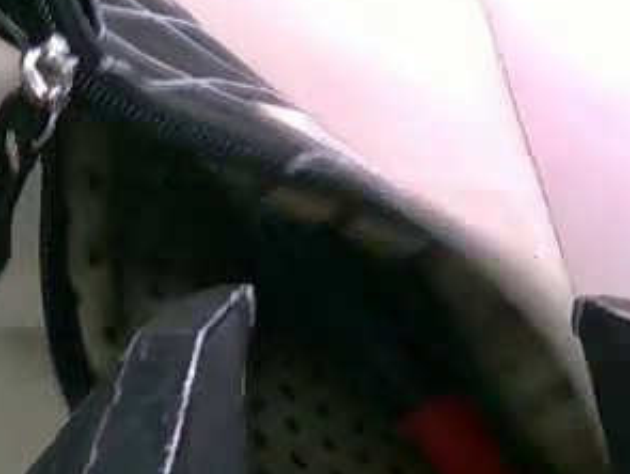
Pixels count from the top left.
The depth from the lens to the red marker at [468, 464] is 20.4 centimeters.
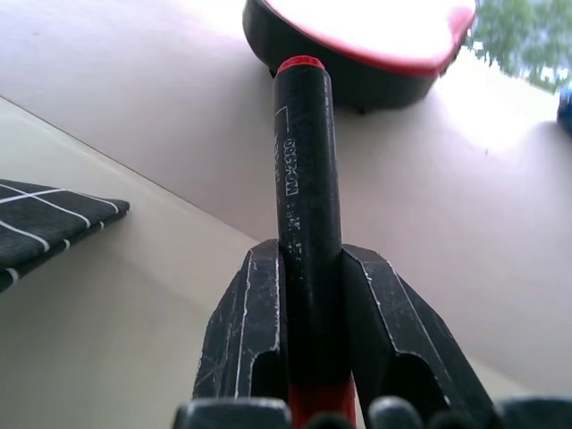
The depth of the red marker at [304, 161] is 9.3 centimeters.
